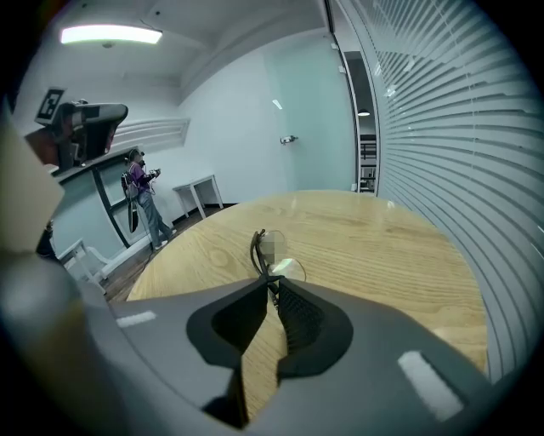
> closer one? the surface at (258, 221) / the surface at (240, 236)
surface at (240, 236)
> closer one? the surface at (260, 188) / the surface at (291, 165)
surface at (291, 165)
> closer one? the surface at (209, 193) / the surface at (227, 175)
surface at (227, 175)
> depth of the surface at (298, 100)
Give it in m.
1.18
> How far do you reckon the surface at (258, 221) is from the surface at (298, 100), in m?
1.65
